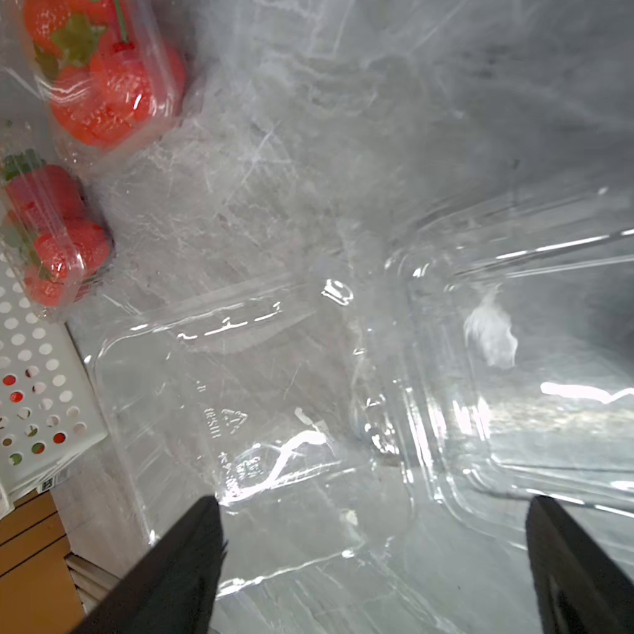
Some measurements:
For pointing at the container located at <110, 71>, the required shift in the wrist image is up.
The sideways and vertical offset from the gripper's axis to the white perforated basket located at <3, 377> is 12.3 inches to the left and 5.2 inches down.
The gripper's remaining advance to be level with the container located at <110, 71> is 5.1 inches.
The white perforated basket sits 13.6 inches from the camera.
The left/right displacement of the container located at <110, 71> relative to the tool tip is 4.5 inches to the left.
